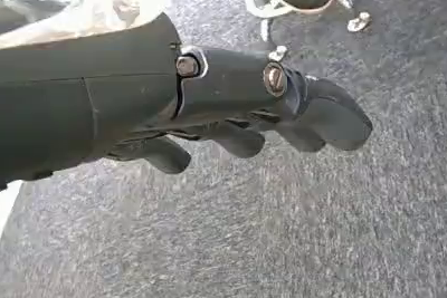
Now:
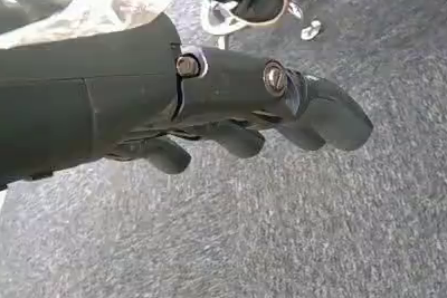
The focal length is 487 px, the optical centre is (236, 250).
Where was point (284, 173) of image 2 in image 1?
[315, 169]
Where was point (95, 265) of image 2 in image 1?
[114, 239]
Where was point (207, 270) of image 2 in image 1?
[225, 259]
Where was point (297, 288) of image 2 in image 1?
[316, 290]
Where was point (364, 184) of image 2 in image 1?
[397, 191]
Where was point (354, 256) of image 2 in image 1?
[379, 264]
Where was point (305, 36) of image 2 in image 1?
[352, 27]
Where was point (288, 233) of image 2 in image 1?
[313, 232]
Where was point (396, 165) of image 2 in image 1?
[432, 175]
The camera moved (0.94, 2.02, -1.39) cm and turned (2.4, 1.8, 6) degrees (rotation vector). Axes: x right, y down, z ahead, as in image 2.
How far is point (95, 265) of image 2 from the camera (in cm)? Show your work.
In image 1: (114, 239)
Lens distortion: small
Corrected for the turn = (114, 239) rotated by (-2.4, -1.8, -6) degrees = (98, 273)
Disparity in y = 273 − 265 = 8 px, too small to triangulate
Depth by eye ≈ 109.2 cm
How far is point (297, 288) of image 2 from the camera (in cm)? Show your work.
In image 1: (316, 290)
Lens distortion: small
Corrected for the turn = (316, 290) rotated by (-2.4, -1.8, -6) degrees = (305, 303)
Disparity in y = 303 − 288 = 15 px
Pixels from centre = 303 − 250 = 53 px
Depth = (focal length × move down − pixels from centre × move ahead) ÷ disparity = (487 × 2.02 − 53 × (-1.39)) ÷ 15 = (983.74 − (-73.67)) ÷ 15 = 1057.41 ÷ 15 = 70.5 cm
